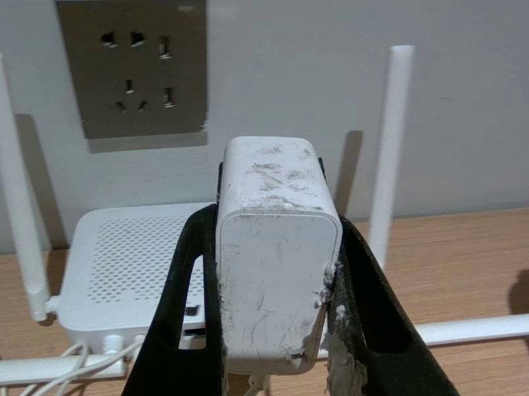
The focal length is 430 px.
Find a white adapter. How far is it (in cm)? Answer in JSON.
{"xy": [274, 249], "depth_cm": 10.1}
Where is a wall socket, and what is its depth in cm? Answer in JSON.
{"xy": [133, 65], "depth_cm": 25.8}
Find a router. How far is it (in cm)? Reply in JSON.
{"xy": [127, 275], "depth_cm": 28.5}
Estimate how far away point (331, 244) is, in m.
0.101
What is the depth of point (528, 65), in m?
0.323
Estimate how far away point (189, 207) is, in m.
0.337
